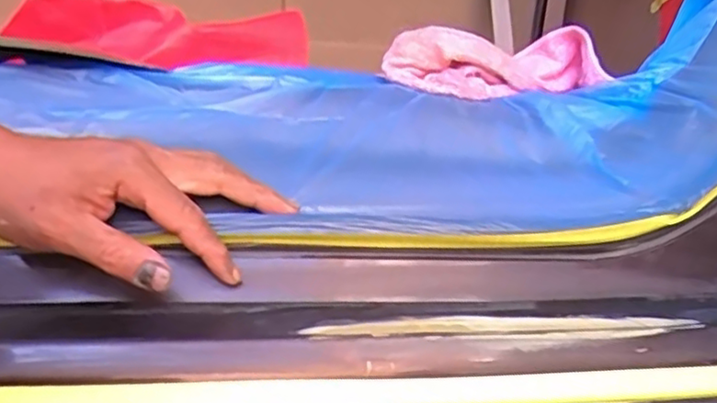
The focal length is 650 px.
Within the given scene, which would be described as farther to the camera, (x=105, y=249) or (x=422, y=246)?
(x=422, y=246)

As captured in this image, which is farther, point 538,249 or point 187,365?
point 538,249

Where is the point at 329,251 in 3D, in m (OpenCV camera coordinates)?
(-0.020, 0.036, 0.460)

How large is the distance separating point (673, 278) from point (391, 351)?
267 millimetres

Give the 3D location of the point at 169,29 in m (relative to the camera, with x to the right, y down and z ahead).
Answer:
(-0.217, -0.198, 0.800)

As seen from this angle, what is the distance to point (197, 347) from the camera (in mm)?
365

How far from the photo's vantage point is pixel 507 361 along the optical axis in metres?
0.382

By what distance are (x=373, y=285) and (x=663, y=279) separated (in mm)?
236

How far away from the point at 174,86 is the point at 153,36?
0.674ft

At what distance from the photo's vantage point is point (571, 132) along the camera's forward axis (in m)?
0.641

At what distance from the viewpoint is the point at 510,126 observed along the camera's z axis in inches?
25.88

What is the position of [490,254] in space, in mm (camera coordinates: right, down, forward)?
(100, 40, 481)

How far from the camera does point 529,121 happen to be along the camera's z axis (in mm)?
665

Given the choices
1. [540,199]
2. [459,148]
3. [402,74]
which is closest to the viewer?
[540,199]

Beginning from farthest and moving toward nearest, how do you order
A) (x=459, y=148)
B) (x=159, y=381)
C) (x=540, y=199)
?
(x=459, y=148) → (x=540, y=199) → (x=159, y=381)

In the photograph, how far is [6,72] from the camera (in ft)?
2.099

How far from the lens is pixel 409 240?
0.464 metres

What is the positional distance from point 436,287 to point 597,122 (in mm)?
314

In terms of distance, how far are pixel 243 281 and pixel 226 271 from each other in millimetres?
17

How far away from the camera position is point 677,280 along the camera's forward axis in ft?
1.640

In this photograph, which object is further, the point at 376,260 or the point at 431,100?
the point at 431,100

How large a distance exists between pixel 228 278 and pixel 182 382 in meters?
0.089

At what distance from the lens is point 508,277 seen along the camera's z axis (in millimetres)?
475
